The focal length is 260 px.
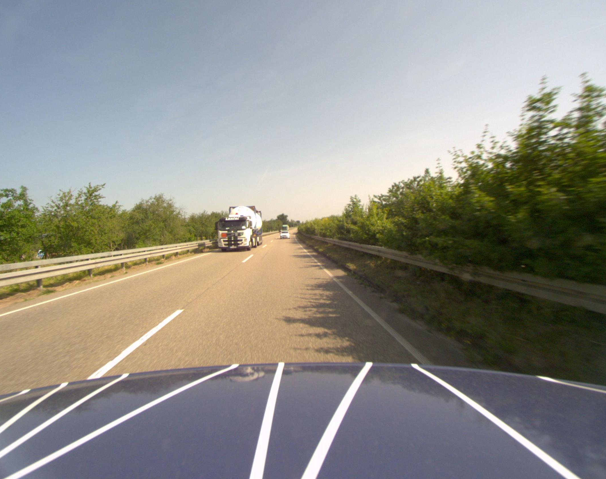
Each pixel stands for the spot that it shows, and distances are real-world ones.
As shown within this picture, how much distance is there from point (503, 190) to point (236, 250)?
20.1 m

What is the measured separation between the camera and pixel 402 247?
6538mm

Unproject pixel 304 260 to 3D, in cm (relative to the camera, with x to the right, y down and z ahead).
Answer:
(-4, 113, 1450)

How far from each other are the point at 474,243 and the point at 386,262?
13.0ft

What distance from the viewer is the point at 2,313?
5580 millimetres

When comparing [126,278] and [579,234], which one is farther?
[126,278]

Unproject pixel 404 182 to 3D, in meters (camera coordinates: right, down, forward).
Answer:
(14.51, -8.43, 39.27)

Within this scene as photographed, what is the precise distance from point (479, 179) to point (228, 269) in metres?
9.46

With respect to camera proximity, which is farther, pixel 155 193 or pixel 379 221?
pixel 155 193

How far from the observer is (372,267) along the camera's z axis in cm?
932

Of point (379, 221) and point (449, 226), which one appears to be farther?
point (379, 221)

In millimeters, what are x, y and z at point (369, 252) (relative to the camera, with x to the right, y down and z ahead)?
(2411, 482, 10000)

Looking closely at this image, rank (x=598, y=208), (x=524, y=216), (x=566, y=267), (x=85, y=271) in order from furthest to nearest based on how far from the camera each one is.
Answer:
(x=85, y=271), (x=524, y=216), (x=566, y=267), (x=598, y=208)

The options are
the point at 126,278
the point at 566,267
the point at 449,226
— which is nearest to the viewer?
the point at 566,267

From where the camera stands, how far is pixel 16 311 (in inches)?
217

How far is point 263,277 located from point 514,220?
7260 millimetres

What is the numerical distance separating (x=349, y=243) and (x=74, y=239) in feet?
96.8

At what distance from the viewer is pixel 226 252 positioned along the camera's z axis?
20819 mm

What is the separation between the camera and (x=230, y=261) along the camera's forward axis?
1430cm

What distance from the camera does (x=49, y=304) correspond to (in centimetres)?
607

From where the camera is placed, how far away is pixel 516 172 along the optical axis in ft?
14.1

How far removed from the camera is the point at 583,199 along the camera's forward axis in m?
2.86

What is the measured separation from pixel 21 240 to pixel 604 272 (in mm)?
46585
